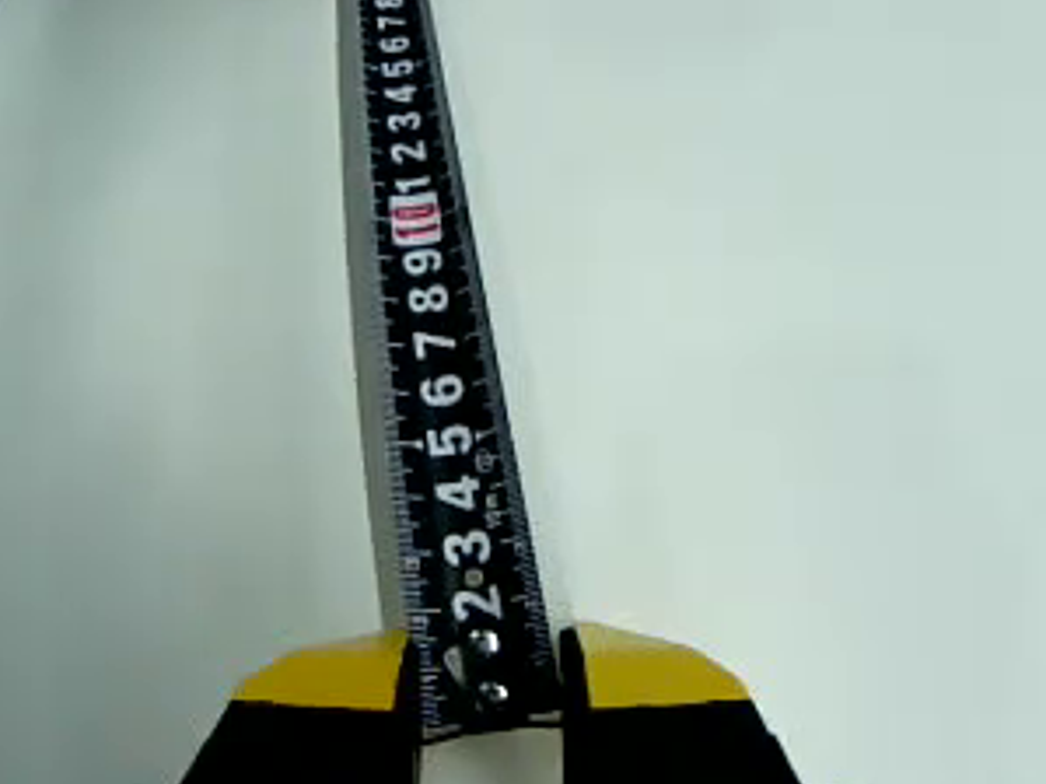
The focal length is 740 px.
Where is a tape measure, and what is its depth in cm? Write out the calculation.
Position in the image: (435, 439)
Edge pixels: (359, 339), (483, 315)
Apparent size = √((483 − 359)² + (339 − 315)²) = 126 px
True size ≈ 2.6 cm
Distance from the camera = focal length × true size / apparent size = 740 × 2.6 / 126 = 15.3 cm
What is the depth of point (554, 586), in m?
0.132
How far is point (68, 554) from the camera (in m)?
0.135
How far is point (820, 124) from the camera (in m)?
0.190
